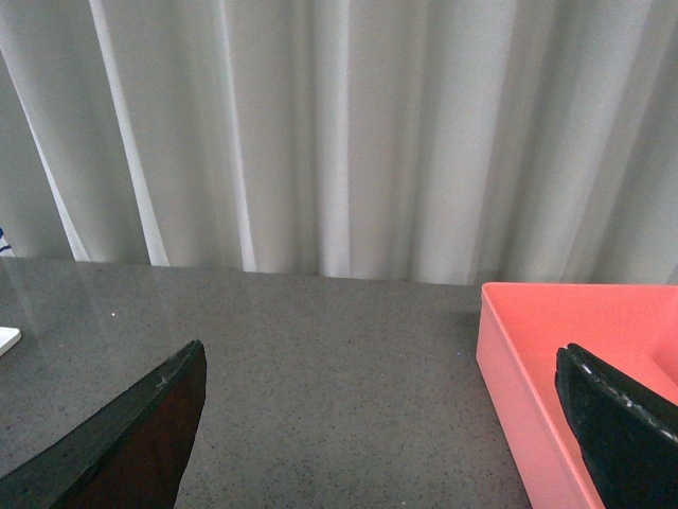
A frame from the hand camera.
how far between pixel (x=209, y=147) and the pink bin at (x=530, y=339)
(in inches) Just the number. 21.1
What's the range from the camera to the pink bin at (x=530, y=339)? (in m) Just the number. 0.524
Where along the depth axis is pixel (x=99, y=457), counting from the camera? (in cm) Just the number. 6.5
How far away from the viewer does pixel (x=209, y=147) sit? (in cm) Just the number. 65.8
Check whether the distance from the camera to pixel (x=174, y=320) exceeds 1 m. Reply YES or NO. NO
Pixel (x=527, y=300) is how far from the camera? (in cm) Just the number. 50.0
